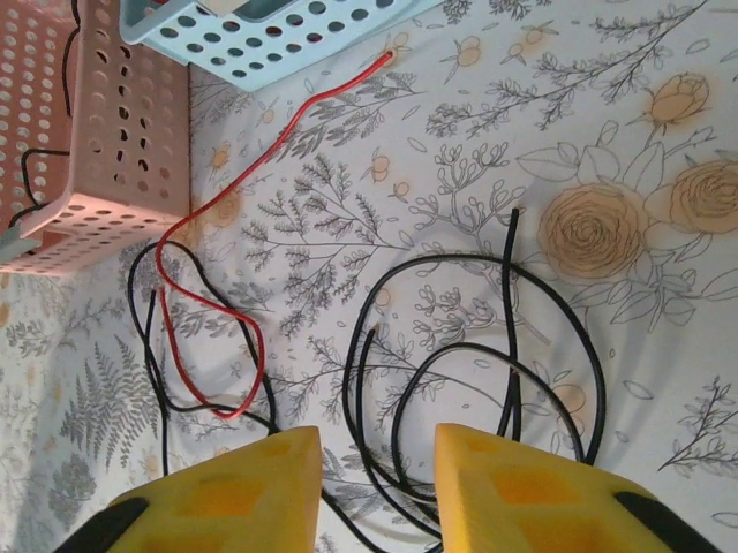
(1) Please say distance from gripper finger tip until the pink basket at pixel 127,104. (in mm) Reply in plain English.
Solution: I'd put it at 286 millimetres.
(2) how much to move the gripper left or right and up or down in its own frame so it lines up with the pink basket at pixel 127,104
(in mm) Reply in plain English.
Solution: You'd move 155 millimetres left and 51 millimetres up.
